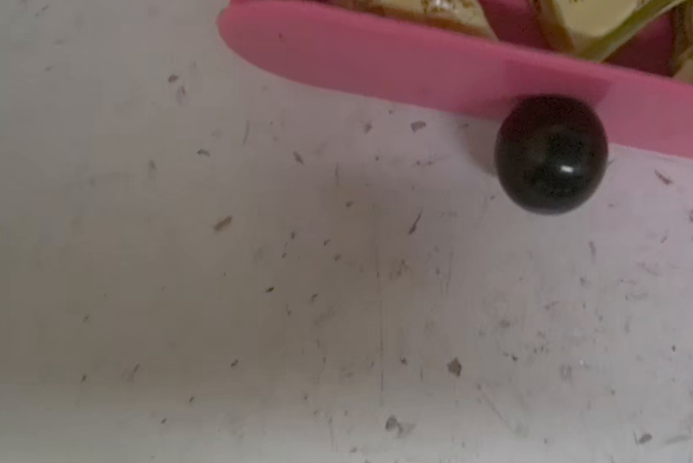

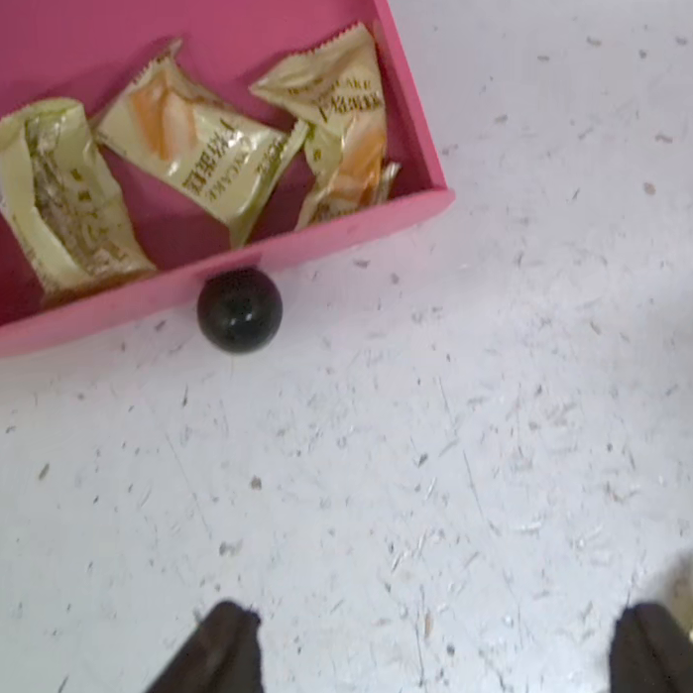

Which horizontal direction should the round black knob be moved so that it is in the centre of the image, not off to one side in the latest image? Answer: Right
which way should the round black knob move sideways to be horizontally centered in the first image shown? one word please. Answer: Left
